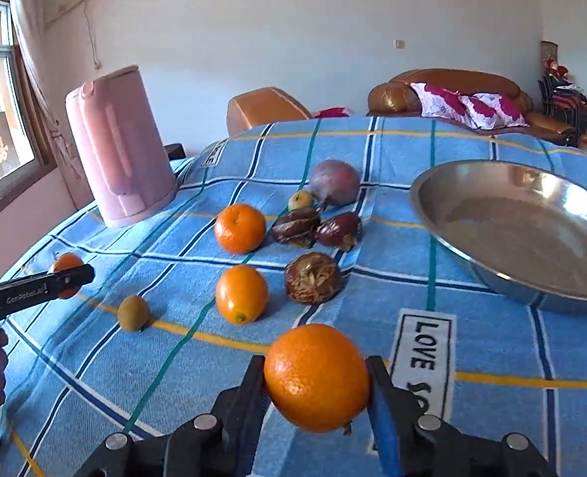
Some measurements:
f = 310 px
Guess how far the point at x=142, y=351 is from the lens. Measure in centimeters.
roughly 19.3cm
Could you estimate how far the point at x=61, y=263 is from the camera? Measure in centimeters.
roughly 22.4cm
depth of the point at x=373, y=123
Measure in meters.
roughly 0.375m
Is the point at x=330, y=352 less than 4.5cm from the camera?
no
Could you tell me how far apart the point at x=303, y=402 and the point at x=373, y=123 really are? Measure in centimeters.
roughly 37.0cm
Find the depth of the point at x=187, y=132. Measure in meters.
roughly 2.284m
